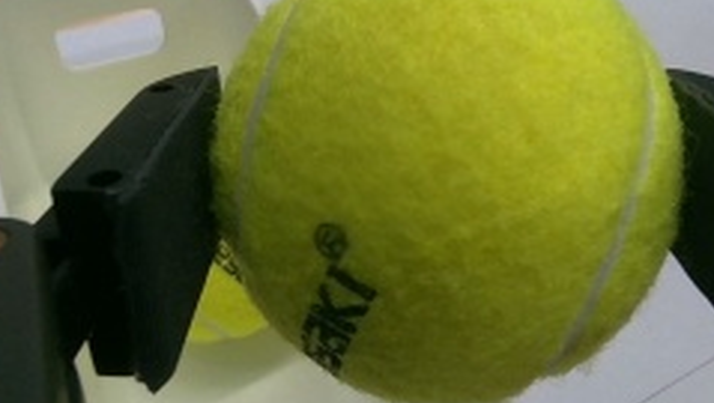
Query: what is distance of the spot at [646, 192] to the camera
Give it in centimetres. Roughly is fine.
Result: 7
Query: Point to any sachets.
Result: no sachets in view
Query: Give the pixel coordinates of a yellow tennis ball.
Result: [452, 162]
Query: how far the spot at [225, 350] from the spot at [476, 231]
Give it in centimetres. Roughly is fine.
Result: 21
Query: At which pixel can you see the white bin, and how far away, in centimetres?
Result: [46, 67], 26 centimeters
